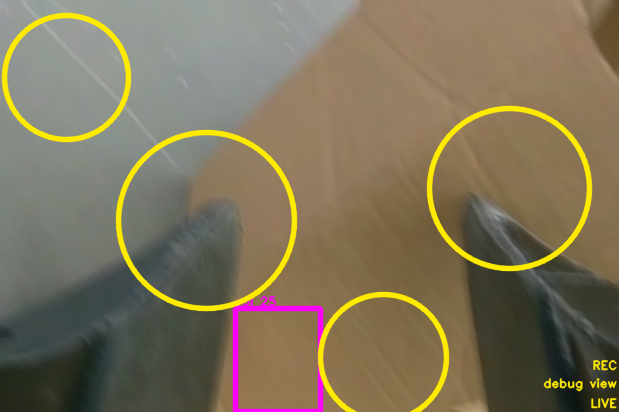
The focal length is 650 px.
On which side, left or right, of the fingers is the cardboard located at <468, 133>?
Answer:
Pretty sure it's right.
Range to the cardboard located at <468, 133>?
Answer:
About 0.146 m from the camera.
